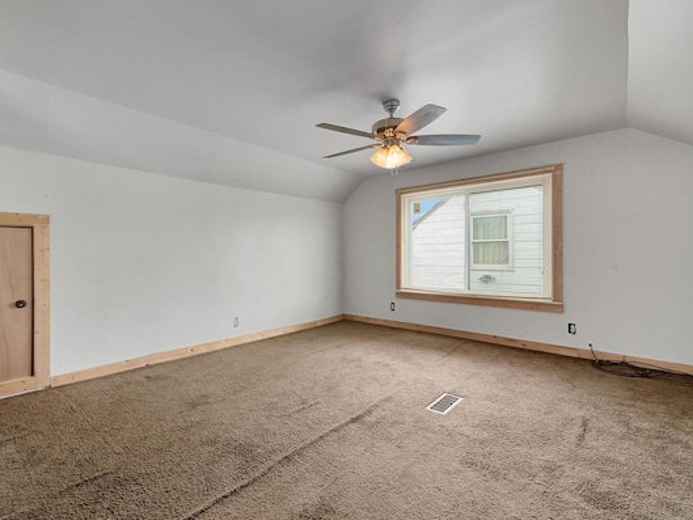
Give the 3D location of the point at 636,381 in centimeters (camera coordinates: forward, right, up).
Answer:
(358, 284, -120)

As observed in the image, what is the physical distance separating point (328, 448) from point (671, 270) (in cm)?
400

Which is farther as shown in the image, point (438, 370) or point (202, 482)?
point (438, 370)

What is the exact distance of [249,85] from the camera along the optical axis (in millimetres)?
2788

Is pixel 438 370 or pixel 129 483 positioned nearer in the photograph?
pixel 129 483

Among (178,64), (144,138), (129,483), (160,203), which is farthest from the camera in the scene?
(160,203)

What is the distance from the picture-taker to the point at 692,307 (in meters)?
3.75

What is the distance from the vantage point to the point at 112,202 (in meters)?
3.81

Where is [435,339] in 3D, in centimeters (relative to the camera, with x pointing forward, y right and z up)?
(520, 130, -118)

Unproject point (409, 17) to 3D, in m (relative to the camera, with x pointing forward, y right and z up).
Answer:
(2.04, 0.36, 1.40)

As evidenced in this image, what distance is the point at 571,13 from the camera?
2084mm

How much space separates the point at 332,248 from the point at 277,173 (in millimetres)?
2034

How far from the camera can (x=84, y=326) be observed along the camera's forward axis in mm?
3586

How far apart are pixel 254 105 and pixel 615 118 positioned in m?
3.65

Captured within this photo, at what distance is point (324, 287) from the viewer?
652cm

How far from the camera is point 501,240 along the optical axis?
5050mm

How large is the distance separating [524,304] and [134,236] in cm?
498

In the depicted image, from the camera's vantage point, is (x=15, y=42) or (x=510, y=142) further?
(x=510, y=142)

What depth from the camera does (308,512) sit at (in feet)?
5.72

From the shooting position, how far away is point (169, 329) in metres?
4.30

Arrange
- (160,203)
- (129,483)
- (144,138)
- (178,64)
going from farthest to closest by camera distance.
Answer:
(160,203)
(144,138)
(178,64)
(129,483)

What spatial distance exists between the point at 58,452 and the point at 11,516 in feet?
2.04

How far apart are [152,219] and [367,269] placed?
369cm
